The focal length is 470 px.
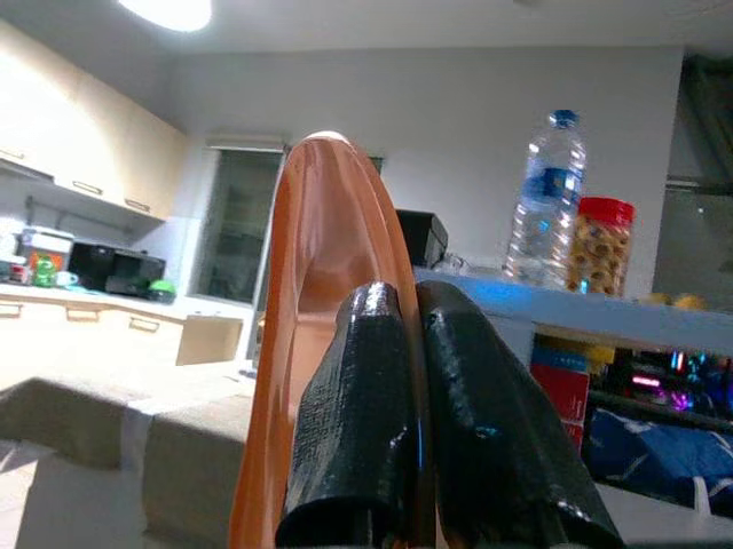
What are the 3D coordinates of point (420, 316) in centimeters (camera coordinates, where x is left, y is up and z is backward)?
(-1.0, -0.9, -8.4)

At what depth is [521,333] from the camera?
43.8cm

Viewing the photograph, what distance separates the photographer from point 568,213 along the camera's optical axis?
0.50 meters

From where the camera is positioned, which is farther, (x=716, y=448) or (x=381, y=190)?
(x=716, y=448)

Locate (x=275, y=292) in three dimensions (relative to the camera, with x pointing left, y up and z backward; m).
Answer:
(0.036, -0.009, -0.183)

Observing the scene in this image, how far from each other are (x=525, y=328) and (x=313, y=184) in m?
0.33

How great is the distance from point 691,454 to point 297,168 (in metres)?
1.09

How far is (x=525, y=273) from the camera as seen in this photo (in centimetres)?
49.3

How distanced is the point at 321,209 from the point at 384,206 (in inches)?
2.27

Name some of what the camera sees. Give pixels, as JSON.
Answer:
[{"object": "ceiling light", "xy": [166, 13]}]

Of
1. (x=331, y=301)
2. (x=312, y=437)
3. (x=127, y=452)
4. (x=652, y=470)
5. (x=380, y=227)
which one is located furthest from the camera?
(x=652, y=470)

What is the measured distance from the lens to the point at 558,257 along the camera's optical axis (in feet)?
1.62

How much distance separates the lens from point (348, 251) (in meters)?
0.15

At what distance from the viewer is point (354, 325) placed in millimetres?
74

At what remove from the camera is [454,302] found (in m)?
0.08

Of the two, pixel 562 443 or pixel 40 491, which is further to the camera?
pixel 40 491

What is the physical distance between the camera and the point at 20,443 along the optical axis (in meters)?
0.62

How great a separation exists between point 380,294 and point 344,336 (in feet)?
0.05
